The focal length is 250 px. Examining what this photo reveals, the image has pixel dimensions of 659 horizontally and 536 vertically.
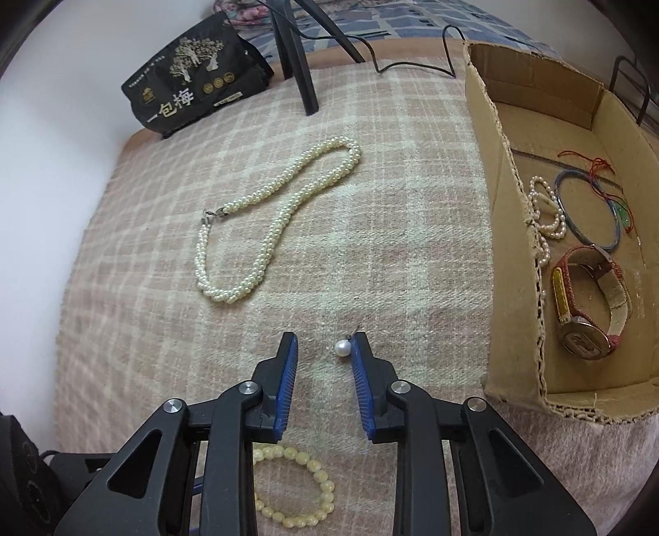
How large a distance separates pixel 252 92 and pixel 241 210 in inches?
9.06

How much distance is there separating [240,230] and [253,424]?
151 mm

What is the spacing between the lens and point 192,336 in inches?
6.43

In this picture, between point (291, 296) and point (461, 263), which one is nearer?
point (461, 263)

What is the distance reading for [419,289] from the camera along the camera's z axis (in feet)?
0.423

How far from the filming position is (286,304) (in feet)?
0.491

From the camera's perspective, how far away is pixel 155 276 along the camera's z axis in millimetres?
202

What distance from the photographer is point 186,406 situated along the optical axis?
65 mm

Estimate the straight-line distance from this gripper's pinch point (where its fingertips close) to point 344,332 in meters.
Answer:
0.012

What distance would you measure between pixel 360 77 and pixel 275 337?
0.946 ft

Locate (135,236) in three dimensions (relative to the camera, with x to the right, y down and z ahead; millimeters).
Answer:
(-229, -46, 243)

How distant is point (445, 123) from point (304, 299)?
0.183 meters

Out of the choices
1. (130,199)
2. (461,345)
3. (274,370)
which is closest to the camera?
(274,370)

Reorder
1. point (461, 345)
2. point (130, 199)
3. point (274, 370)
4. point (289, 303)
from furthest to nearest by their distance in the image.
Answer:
point (130, 199), point (289, 303), point (461, 345), point (274, 370)

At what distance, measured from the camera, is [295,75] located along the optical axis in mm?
208

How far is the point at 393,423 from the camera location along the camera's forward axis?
0.214 feet

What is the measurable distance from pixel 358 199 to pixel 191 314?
0.482 ft

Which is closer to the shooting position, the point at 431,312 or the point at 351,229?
the point at 431,312

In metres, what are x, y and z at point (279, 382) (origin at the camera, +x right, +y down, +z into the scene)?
(-0.016, 0.038, 0.082)

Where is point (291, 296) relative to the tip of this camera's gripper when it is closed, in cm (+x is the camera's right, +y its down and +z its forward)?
(-2.1, -2.3, 2.2)

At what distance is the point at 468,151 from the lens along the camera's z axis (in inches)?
5.92

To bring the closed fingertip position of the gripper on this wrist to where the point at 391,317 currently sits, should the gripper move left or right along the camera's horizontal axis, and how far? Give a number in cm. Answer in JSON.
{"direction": "right", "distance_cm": 3.4}

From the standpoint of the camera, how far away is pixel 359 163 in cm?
17.6

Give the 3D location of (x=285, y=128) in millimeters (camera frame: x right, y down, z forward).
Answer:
(-39, -146, 223)

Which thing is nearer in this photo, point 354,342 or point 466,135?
point 354,342

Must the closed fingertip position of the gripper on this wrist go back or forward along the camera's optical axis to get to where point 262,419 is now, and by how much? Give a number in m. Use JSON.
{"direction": "back", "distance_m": 0.064}

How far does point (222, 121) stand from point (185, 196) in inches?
5.34
